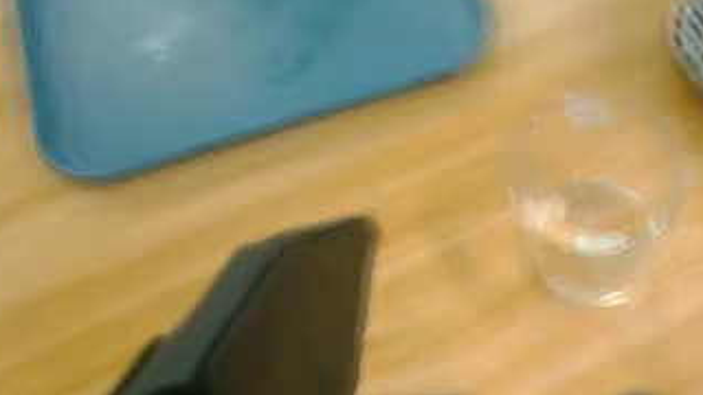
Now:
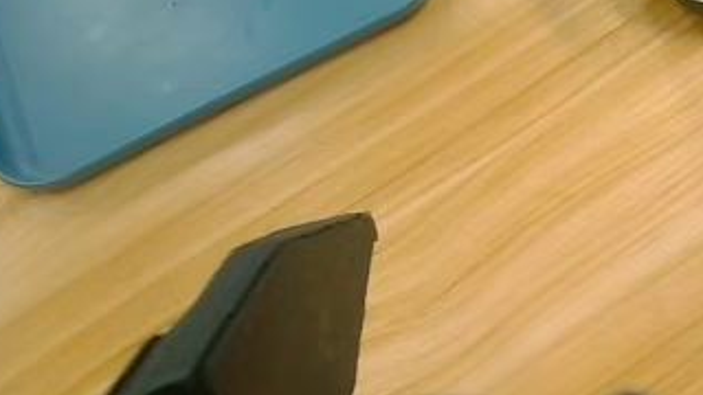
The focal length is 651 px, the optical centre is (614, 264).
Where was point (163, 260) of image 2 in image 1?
[192, 268]
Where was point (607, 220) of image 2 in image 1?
[618, 283]
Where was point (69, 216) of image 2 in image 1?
[102, 214]
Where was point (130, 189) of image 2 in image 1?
[168, 197]
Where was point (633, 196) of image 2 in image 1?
[644, 264]
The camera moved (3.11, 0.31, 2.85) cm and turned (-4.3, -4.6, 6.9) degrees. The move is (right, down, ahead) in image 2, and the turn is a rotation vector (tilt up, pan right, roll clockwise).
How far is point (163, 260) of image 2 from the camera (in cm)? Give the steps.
In image 1: (192, 268)
Lens distortion: small
Without the rotation = (192, 268) rotated by (4.3, 4.6, -6.9) degrees = (263, 265)
Parallax in x = 263 - 163 = 100 px
Pixels from centre = 263 - 614 = -351 px
Depth = (focal length * move right - pixels from centre * move ahead) / parallax = (651 * 3.11 - (-351) * 2.85) / 100 = (2024.61 - (-1000.35)) / 100 = 3024.96 / 100 = 30.2 cm
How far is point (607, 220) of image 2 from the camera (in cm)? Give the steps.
In image 1: (618, 283)
Lens distortion: small
Without the rotation = (618, 283) rotated by (4.3, 4.6, -6.9) degrees = (670, 230)
Parallax in x = 670 - 607 = 63 px
Pixels from centre = 670 - 614 = 56 px
Depth = (focal length * move right - pixels from centre * move ahead) / parallax = (651 * 3.11 - 56 * 2.85) / 63 = (2024.61 - 159.6) / 63 = 1865.01 / 63 = 29.6 cm
